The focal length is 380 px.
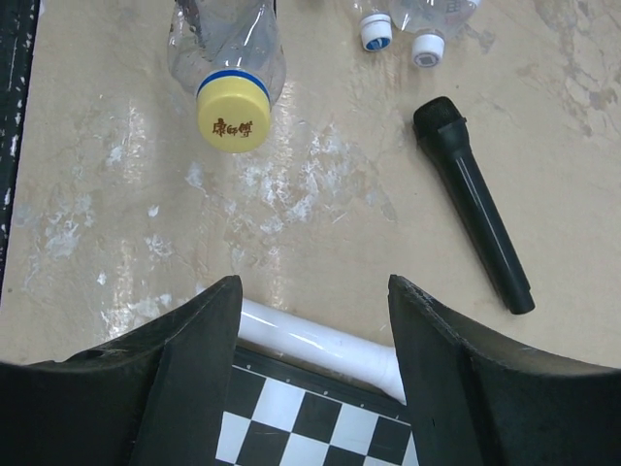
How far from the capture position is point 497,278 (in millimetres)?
389

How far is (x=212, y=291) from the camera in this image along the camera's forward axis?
12.5 cm

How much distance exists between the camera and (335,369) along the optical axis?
12.81 inches

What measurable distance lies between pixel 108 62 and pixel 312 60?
191mm

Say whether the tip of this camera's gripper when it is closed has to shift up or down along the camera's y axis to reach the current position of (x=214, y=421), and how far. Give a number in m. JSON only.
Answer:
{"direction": "down", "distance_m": 0.036}

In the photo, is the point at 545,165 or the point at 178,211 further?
the point at 545,165

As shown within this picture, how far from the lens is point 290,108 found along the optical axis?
0.375 meters

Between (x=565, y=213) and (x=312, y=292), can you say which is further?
(x=565, y=213)

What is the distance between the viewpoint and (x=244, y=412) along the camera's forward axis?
311mm

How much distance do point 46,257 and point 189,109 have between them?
0.576ft

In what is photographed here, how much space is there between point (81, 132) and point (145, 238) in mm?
107

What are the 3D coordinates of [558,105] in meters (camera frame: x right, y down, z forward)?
(0.292, -0.162, 0.458)

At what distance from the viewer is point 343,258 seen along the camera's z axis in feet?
1.211

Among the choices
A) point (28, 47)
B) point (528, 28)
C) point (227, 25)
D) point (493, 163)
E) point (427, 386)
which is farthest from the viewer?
point (528, 28)

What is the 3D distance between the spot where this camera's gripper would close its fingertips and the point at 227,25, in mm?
117

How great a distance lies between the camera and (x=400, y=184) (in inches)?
15.49

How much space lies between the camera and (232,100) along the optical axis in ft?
0.476

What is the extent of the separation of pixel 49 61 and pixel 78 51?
2.4cm

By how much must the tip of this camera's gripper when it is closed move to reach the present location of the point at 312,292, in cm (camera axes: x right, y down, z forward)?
(-0.4, 3.2, 20.9)

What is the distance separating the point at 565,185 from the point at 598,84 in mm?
151

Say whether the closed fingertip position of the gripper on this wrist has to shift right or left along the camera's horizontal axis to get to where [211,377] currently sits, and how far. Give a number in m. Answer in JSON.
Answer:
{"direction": "left", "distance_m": 0.029}

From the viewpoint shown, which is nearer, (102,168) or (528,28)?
(102,168)

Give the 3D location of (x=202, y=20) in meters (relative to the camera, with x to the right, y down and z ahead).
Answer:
(-0.052, -0.098, 0.169)

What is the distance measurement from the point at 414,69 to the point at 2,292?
438mm

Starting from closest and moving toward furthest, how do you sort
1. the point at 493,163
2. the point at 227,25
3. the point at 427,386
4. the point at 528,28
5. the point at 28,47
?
the point at 427,386 < the point at 227,25 < the point at 28,47 < the point at 493,163 < the point at 528,28

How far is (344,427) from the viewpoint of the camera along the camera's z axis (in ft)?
1.078

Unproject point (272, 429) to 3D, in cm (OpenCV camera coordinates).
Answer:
(-3.8, 15.8, 31.4)
